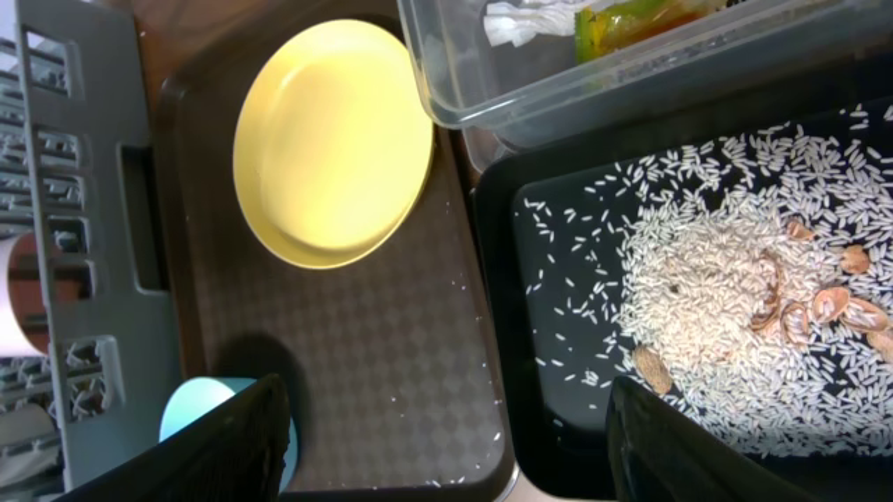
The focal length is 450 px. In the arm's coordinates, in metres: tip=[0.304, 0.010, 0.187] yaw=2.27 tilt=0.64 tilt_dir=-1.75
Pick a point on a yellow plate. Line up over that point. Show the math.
Yellow plate: pixel (336, 130)
Going straight down, the gripper lands at: (585, 323)
Gap right in the picture ≈ -0.184 m
Gap up in the picture ≈ 0.140 m
Picture right, in the arm's axes = (cos(yaw), sin(yaw)) = (cos(2.27), sin(2.27)) = (-0.644, 0.765)
Picture up, in the arm's axes = (-sin(yaw), cos(yaw)) = (-0.765, -0.644)
Move = gap right · picture right + gap up · picture up = -0.184 · (-0.644, 0.765) + 0.140 · (-0.765, -0.644) = (0.011, -0.231) m
Target = tip + move = (0.304, 0.010) + (0.011, -0.231) = (0.315, -0.221) m
Distance to move = √(0.011² + (-0.231)²) = 0.231 m
Already lined up (within 0.02 m)? 0.231 ≥ 0.02, so no
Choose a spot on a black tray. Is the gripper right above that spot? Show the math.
Black tray: pixel (560, 452)
Going straight down, the gripper lands at: (585, 323)
Gap right in the picture ≈ -0.015 m
Gap up in the picture ≈ -0.079 m
Picture right, in the arm's axes = (cos(yaw), sin(yaw)) = (cos(2.27), sin(2.27)) = (-0.644, 0.765)
Picture up, in the arm's axes = (-sin(yaw), cos(yaw)) = (-0.765, -0.644)
Move = gap right · picture right + gap up · picture up = -0.015 · (-0.644, 0.765) + (-0.079) · (-0.765, -0.644) = (0.070, 0.039) m
Target = tip + move = (0.304, 0.010) + (0.070, 0.039) = (0.374, 0.049) m
Distance to move = √(0.070² + 0.039²) = 0.080 m
Lined up (within 0.02 m)? 0.080 ≥ 0.02, so no
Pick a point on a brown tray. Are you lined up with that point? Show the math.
Brown tray: pixel (370, 329)
Going straight down, the gripper lands at: (585, 323)
Gap right in the picture ≈ -0.154 m
Gap up in the picture ≈ -0.012 m
Picture right, in the arm's axes = (cos(yaw), sin(yaw)) = (cos(2.27), sin(2.27)) = (-0.644, 0.765)
Picture up, in the arm's axes = (-sin(yaw), cos(yaw)) = (-0.765, -0.644)
Move = gap right · picture right + gap up · picture up = -0.154 · (-0.644, 0.765) + (-0.012) · (-0.765, -0.644) = (0.108, -0.110) m
Target = tip + move = (0.304, 0.010) + (0.108, -0.110) = (0.412, -0.100) m
Distance to move = √(0.108² + (-0.110)²) = 0.154 m
Lined up (within 0.02 m)? 0.154 ≥ 0.02, so no
